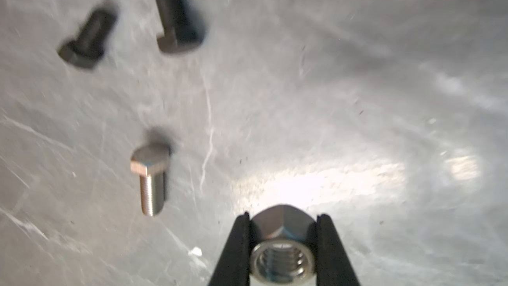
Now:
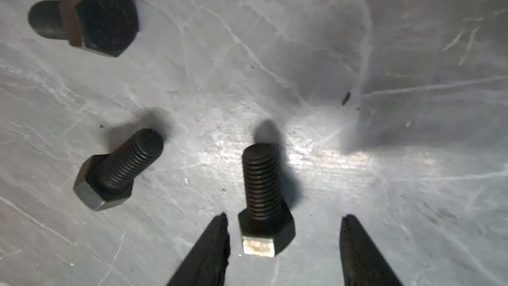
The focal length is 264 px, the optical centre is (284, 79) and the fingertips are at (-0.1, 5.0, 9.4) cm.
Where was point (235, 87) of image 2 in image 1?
out of view
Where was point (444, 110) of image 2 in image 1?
out of view
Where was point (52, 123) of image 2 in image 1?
[51, 39]
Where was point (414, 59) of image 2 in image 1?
out of view
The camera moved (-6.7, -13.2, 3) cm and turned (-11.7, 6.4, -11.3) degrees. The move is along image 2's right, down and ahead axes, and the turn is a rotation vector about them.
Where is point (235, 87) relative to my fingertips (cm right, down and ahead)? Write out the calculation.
Match in image 1: out of view, so can't triangulate
Depth ~ 11.6 cm
Right of the camera = (x - centre x) * depth / focal length = (235 - 284) * 11.6 / 264 = -2.2 cm
Down from the camera = (y - centre y) * depth / focal length = (87 - 79) * 11.6 / 264 = 0.4 cm
Offset = (right, down, depth) - fingertips = (-2.2, 0.4, 11.6) - (-0.1, 5.0, 9.4) = (-2.1, -4.6, 2.2) cm
Between the fingers? no
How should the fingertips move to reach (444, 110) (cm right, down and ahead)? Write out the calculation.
Match in image 1: out of view, so can't triangulate
Depth ~ 10.0 cm
Right of the camera = (x - centre x) * depth / focal length = (444 - 284) * 10.0 / 264 = 6.1 cm
Down from the camera = (y - centre y) * depth / focal length = (110 - 79) * 10.0 / 264 = 1.2 cm
Offset = (right, down, depth) - fingertips = (6.1, 1.2, 10.0) - (-0.1, 5.0, 9.4) = (6.2, -3.8, 0.6) cm
Between the fingers? no
